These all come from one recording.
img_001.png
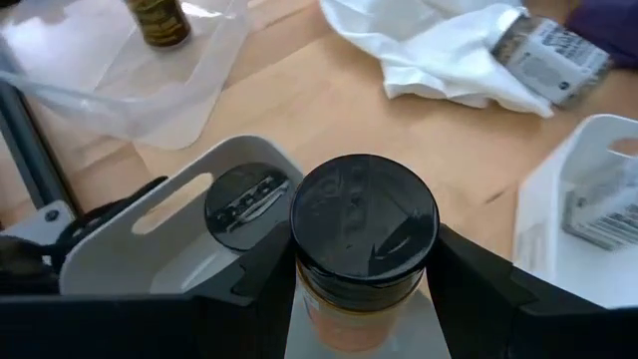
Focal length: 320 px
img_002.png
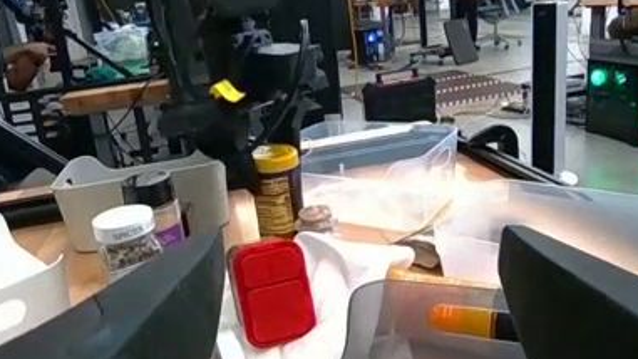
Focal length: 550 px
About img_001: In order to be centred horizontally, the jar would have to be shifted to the left.
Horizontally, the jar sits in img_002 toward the left.
